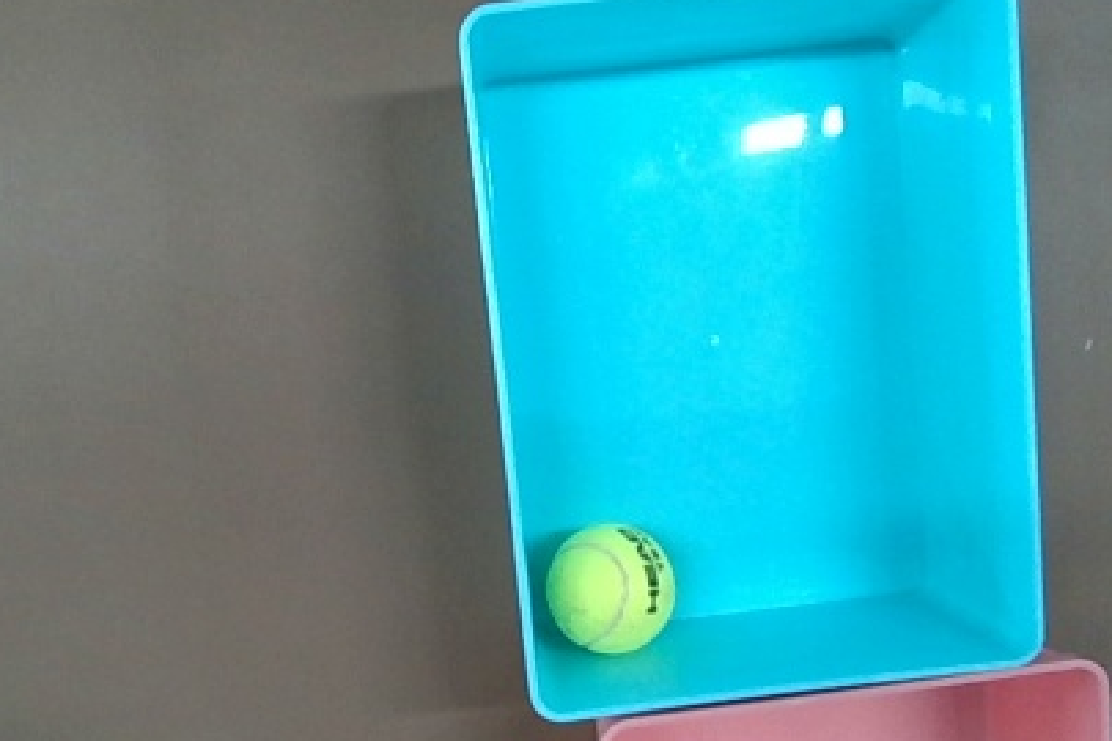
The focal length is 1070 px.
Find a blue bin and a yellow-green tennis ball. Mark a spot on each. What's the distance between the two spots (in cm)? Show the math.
Blue bin: at (750, 182), depth ~ 56.1 cm
Yellow-green tennis ball: at (610, 580), depth ~ 52.4 cm
Gap in the image plane ~ 22.1 cm
Depth gap = 56.1 - 52.4 = 3.7 cm
Straight-line distance = sqrt(gap in the image plane**2 + depth gap**2) = sqrt(22.1**2 + 3.7**2) = 22.4 cm
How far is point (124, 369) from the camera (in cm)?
56.5
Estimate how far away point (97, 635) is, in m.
0.582
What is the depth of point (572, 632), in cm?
53.5
